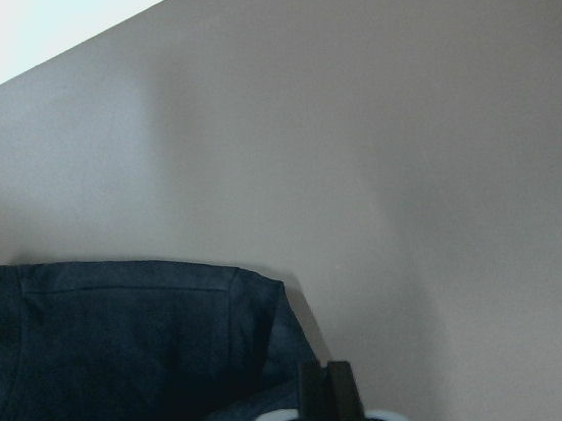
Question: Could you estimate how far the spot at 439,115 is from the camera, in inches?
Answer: 11.0in

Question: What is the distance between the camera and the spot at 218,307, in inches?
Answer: 9.7in

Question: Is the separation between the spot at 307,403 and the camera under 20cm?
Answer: yes

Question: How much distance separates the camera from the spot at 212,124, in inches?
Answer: 12.0in

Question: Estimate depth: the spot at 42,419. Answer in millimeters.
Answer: 245mm

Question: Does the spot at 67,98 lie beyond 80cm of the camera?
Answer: no

